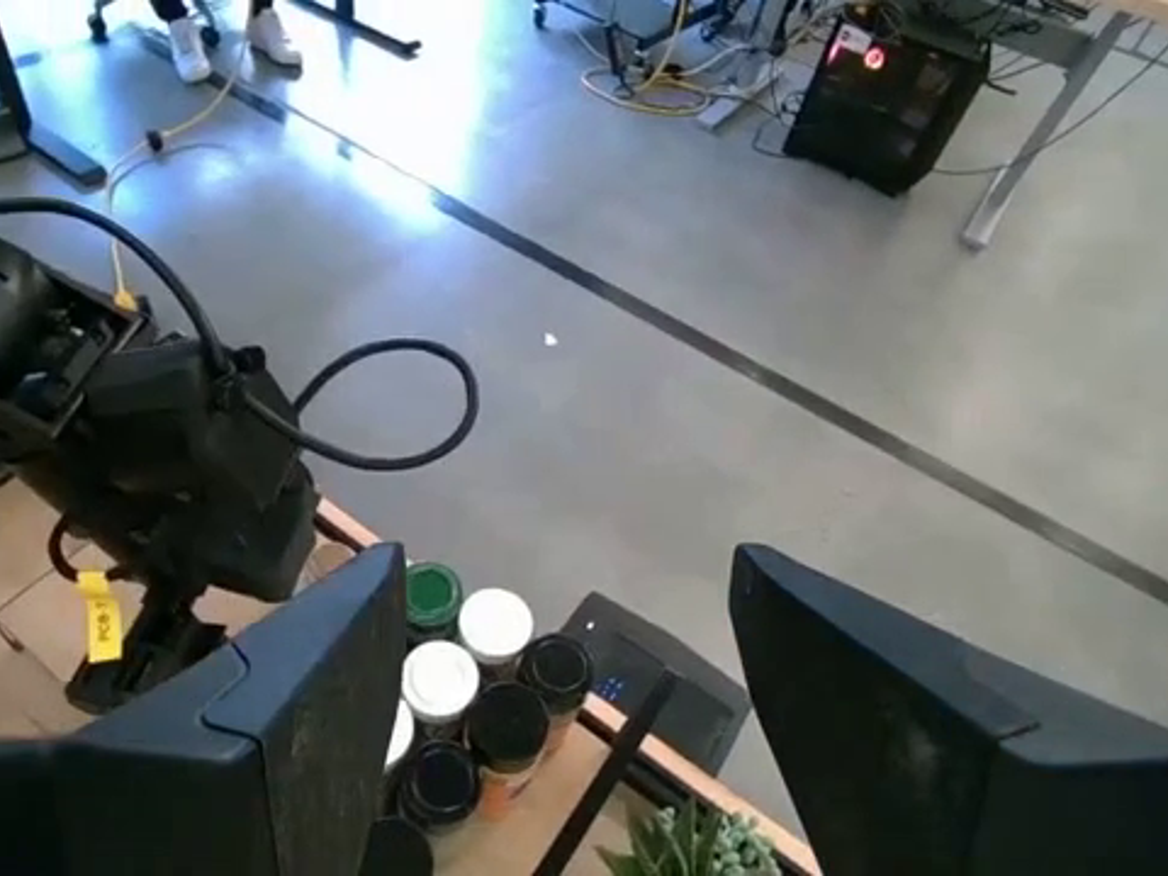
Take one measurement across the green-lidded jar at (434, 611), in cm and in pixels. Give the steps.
Real span ≈ 4.7 cm
Edges: (434, 563), (434, 638)
Span in the image = 638 − 563 = 75 px
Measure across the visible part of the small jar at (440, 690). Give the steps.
Real span ≈ 5.3 cm
Edges: (440, 641), (440, 738)
Span in the image = 738 − 641 = 97 px
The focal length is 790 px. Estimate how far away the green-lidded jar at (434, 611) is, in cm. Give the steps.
Depth = focal length × real span / span in the image = 790 × 4.7 / 75 = 49.5 cm
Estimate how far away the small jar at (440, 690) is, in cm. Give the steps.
Depth = focal length × real span / span in the image = 790 × 5.3 / 97 = 43.2 cm
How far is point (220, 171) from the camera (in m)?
2.429
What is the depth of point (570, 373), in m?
1.994
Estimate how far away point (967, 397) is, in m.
2.106
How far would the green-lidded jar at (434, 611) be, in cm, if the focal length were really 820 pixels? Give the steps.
Depth = focal length × real span / span in the image = 820 × 4.7 / 75 = 51.4 cm
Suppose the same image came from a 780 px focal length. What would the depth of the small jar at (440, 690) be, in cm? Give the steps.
Depth = focal length × real span / span in the image = 780 × 5.3 / 97 = 42.6 cm
